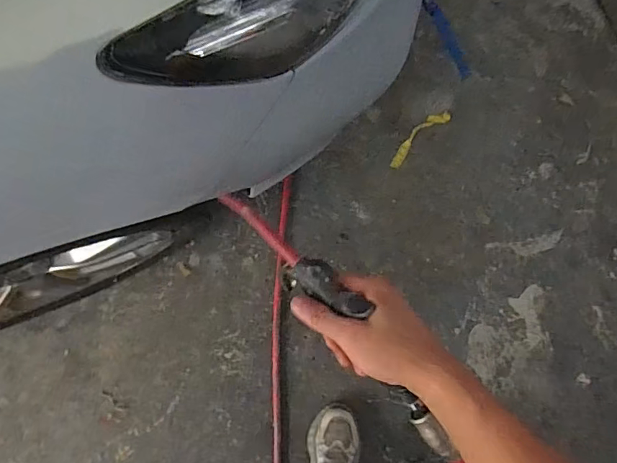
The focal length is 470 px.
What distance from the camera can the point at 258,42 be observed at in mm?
370

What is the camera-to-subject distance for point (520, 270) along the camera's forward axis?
3.585 ft

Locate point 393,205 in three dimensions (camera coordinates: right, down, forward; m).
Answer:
(0.196, -0.060, 1.090)

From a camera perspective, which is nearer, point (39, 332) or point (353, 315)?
point (353, 315)

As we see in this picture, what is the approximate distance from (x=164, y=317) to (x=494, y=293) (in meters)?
0.742

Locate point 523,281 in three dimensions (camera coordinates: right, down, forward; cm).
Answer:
(49.4, 11.4, 109.4)

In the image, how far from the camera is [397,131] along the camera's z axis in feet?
3.557

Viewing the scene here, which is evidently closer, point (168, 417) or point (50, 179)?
point (50, 179)

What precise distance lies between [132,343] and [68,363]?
0.444 feet

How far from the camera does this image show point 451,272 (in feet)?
3.566

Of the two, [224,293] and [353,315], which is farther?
[224,293]

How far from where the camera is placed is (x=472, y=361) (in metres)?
1.071

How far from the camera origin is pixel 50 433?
0.988 meters

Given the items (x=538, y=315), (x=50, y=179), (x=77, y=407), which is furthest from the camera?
(x=538, y=315)

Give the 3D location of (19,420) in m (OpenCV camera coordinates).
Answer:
(-0.602, 0.394, 0.983)

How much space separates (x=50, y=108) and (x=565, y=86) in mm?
1185

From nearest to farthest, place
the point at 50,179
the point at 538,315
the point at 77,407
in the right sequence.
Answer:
the point at 50,179 < the point at 77,407 < the point at 538,315

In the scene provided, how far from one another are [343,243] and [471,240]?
0.296m

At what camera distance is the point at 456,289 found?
108.4cm

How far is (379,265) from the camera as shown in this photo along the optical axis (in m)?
1.068

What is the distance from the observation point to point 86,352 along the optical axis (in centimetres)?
100.1

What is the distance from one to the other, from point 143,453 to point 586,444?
970 mm

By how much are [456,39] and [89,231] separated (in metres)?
0.992
